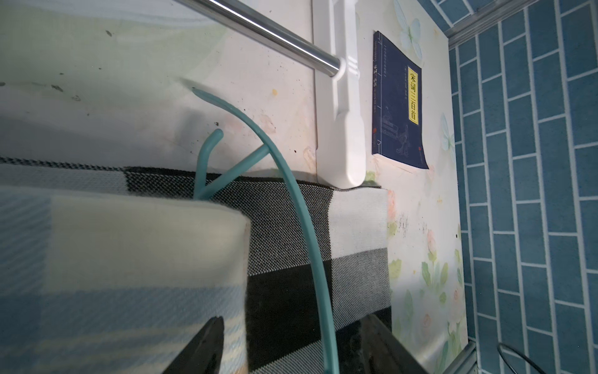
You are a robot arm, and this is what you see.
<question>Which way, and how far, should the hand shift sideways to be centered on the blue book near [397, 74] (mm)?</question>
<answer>right by 176</answer>
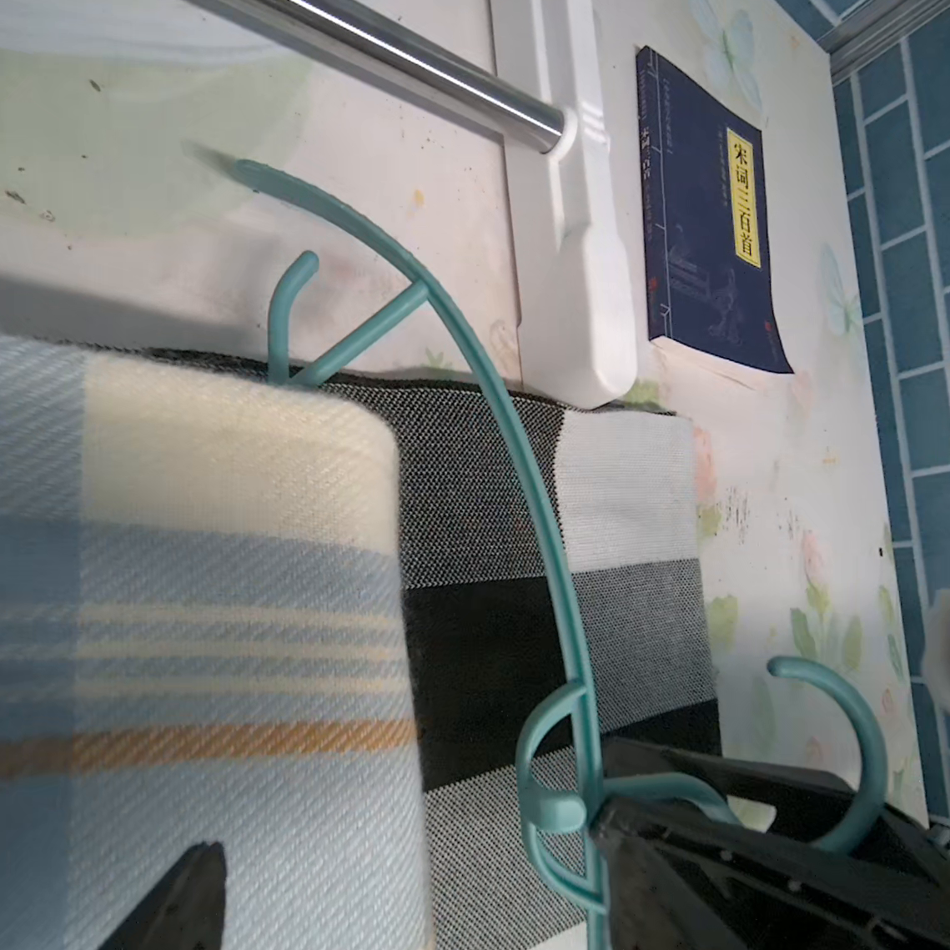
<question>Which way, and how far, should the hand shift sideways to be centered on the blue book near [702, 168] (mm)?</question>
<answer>right by 196</answer>
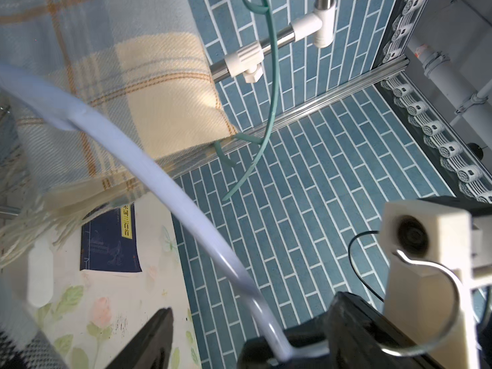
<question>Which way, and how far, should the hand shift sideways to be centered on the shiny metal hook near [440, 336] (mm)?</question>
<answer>right by 92</answer>
